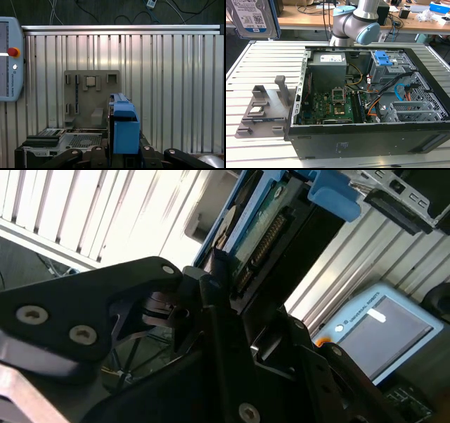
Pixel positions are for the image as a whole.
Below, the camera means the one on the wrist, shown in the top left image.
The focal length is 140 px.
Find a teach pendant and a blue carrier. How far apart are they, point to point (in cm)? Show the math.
Teach pendant: at (8, 59), depth: about 48.4 cm
Blue carrier: at (123, 131), depth: about 11.4 cm
Offset across the image: about 39.2 cm
Depth offset = 48.4 - 11.4 = 37.0 cm
Total distance = sqrt(offset across the image^2 + depth offset^2) = sqrt(39.2^2 + 37.0^2) = 53.9 cm
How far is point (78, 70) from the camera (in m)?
0.517
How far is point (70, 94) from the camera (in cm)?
51.8
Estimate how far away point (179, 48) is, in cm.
52.6
